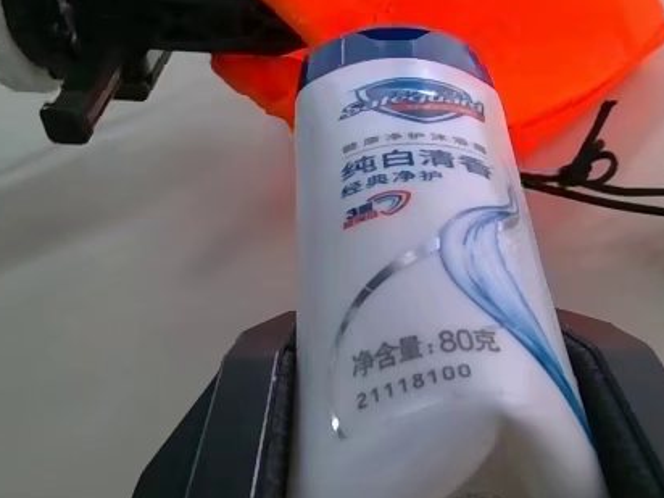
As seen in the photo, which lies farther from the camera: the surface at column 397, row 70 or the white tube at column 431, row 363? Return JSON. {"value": "surface at column 397, row 70"}
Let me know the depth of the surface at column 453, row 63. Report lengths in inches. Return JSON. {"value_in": 4.2}
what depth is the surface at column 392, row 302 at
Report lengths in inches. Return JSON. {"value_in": 2.7}
